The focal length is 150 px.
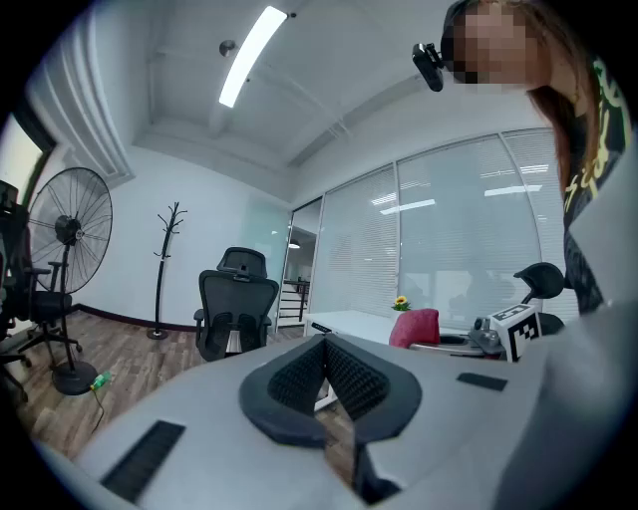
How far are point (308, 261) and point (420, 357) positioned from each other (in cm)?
288.4

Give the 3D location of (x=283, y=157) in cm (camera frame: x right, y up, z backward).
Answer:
(-74.7, 203.4, -271.6)

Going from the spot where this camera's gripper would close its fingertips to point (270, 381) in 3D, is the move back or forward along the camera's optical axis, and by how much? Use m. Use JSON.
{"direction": "back", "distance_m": 0.054}

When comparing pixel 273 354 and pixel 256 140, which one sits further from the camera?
pixel 256 140

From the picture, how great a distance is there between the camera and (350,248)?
163.1cm

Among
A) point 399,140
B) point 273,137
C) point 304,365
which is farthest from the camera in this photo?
point 273,137

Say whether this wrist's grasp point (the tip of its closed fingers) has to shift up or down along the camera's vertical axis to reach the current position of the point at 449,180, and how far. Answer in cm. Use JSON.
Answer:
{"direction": "up", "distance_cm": 69.3}

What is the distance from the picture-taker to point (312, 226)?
2.505 meters

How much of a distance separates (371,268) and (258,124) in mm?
2944

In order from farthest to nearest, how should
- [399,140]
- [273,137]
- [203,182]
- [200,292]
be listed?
1. [273,137]
2. [203,182]
3. [399,140]
4. [200,292]

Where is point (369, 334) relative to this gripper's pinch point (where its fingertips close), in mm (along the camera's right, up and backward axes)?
(233, -327, -562)

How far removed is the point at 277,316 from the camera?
8.425 feet

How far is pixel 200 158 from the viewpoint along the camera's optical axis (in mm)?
1807

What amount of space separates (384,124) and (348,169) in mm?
834

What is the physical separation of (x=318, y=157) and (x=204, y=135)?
7.002ft

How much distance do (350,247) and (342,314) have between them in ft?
2.456

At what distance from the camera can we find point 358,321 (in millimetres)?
957

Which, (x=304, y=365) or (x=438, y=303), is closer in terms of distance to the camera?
(x=304, y=365)

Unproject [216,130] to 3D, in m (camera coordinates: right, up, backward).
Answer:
(-1.791, 2.192, -1.842)

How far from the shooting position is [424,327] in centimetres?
17.7

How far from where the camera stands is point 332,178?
2.114 metres

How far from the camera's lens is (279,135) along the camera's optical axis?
7.551 ft

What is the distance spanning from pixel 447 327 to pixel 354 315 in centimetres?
70.2

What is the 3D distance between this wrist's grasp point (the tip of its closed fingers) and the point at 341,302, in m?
1.530

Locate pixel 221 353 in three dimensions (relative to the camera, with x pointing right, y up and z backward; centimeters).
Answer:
(-63.7, -62.6, -77.5)

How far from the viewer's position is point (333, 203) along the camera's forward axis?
200.1 centimetres

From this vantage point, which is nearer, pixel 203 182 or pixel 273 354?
pixel 273 354
